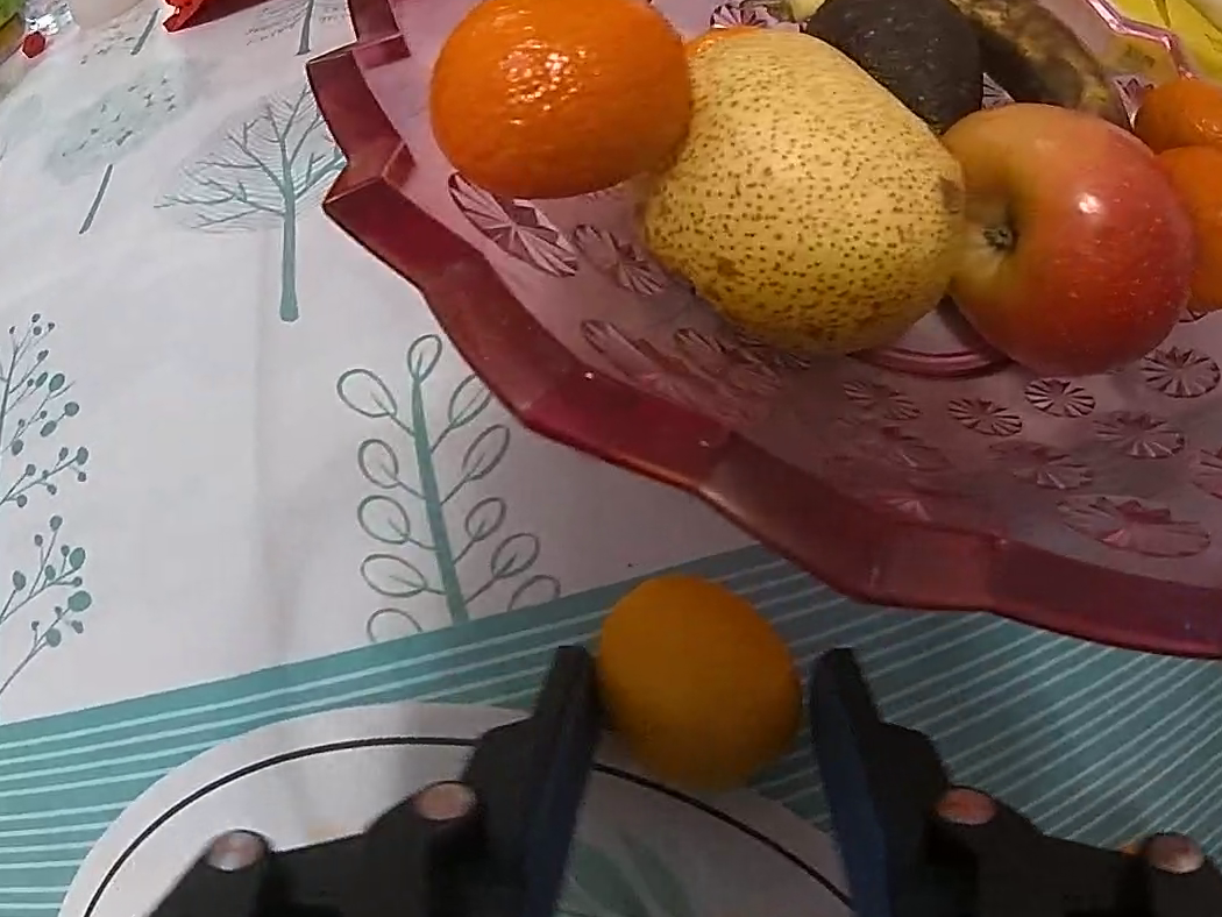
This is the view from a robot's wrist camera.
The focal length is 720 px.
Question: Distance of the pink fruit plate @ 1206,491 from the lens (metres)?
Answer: Looks like 0.112 m.

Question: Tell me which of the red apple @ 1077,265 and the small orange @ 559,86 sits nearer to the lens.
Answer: The small orange is closer.

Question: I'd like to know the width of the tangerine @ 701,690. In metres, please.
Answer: Approximately 0.030 m.

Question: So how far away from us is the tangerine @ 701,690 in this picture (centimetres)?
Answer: It's roughly 10.7 cm from the lens.

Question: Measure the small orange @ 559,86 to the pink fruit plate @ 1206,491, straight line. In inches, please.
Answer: roughly 5.3 in

